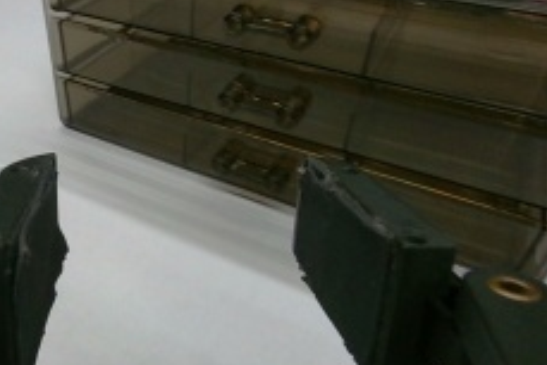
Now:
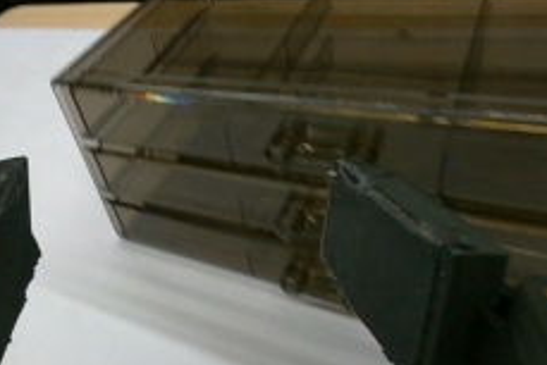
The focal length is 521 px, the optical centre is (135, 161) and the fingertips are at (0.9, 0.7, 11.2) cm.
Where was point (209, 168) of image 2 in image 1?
[167, 43]
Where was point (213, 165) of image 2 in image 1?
[172, 38]
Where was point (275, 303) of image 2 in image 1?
[199, 188]
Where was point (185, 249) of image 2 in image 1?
[125, 140]
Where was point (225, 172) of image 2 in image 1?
[182, 51]
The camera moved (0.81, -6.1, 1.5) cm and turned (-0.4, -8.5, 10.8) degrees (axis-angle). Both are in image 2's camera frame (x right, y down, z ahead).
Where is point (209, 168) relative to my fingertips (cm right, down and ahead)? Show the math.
Match in image 1: (167, 43)
Lens distortion: small
Without the rotation = (167, 43) rotated by (0.4, 8.5, -10.8) degrees = (222, 26)
Shift in y = 26 - 168 = -142 px
Pixels from centre = 26 - 161 = -135 px
Depth = (focal length × move down - pixels from centre × move ahead) / shift = (521 × (-6.1) - (-135) × 1.5) / (-142) = (-3178.1 - (-202.5)) / (-142) = -2975.6 / (-142) = 21.0 cm
Right of the camera = (x - centre x) × depth / focal length = (209 - 135) × 21.0 / 521 = 3.0 cm
Down from the camera = (y - centre y) × depth / focal length = (168 - 161) × 21.0 / 521 = 0.3 cm
From the fingertips = (right, down, depth) - fingertips = (3.0, 0.3, 21.0) - (0.9, 0.7, 11.2) = (2.1, -0.4, 9.8) cm
If I closed now, would that point be between the fingertips? no
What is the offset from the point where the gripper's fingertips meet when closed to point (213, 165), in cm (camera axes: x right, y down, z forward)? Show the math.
Match in image 1: (172, 38)
Lens distortion: small
Without the rotation = (172, 38) rotated by (0.4, 8.5, -10.8) degrees = (226, 20)
Shift in y = 20 - 165 = -145 px
Pixels from centre = 20 - 161 = -141 px
Depth = (focal length × move down - pixels from centre × move ahead) / shift = (521 × (-6.1) - (-141) × 1.5) / (-145) = (-3178.1 - (-211.5)) / (-145) = -2966.6 / (-145) = 20.5 cm
Right of the camera = (x - centre x) × depth / focal length = (213 - 135) × 20.5 / 521 = 3.1 cm
Down from the camera = (y - centre y) × depth / focal length = (165 - 161) × 20.5 / 521 = 0.2 cm
From the fingertips = (right, down, depth) - fingertips = (3.1, 0.2, 20.5) - (0.9, 0.7, 11.2) = (2.2, -0.5, 9.3) cm
If I closed now, would that point be between the fingertips? no
